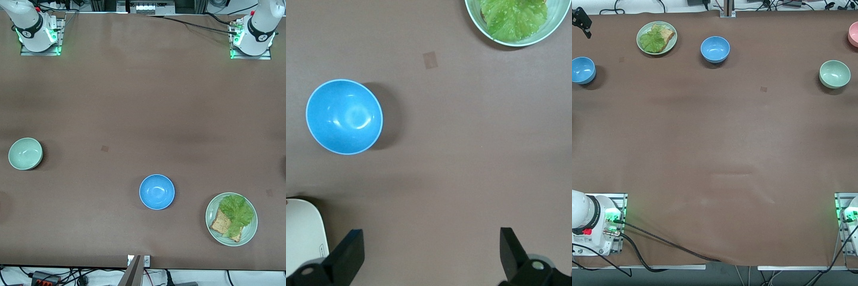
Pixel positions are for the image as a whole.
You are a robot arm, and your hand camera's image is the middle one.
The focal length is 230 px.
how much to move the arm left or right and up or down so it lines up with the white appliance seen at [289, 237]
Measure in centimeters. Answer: left by 25.8 and down by 11.3
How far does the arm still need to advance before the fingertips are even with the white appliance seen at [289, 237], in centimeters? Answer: 21.4
